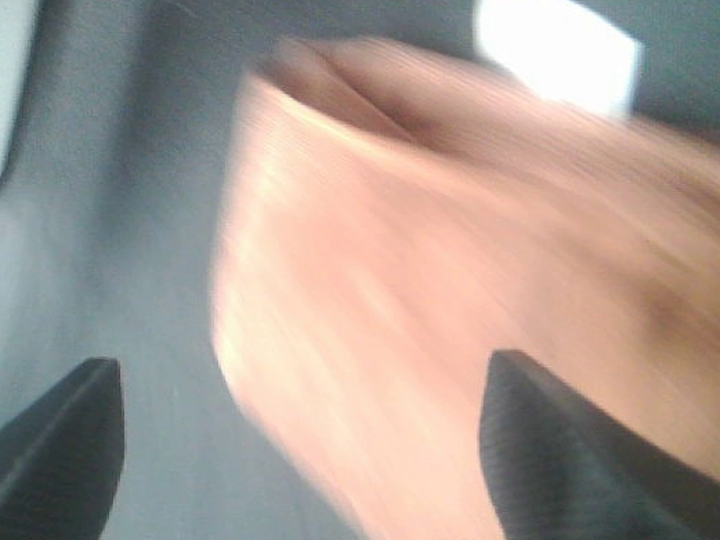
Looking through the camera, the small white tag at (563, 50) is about 199 mm away.
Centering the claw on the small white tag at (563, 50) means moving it 78 mm right and 48 mm up.
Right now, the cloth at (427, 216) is 120 mm from the gripper tips.
